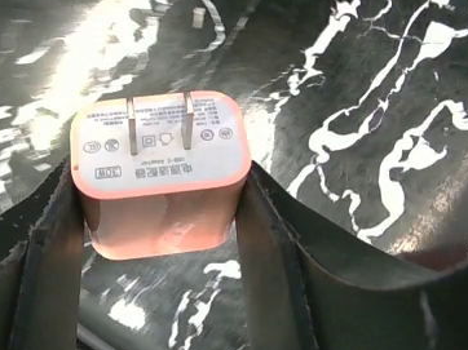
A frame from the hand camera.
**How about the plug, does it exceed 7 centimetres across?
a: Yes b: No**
b

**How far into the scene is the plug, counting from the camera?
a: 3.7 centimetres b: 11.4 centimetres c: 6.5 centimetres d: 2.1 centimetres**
b

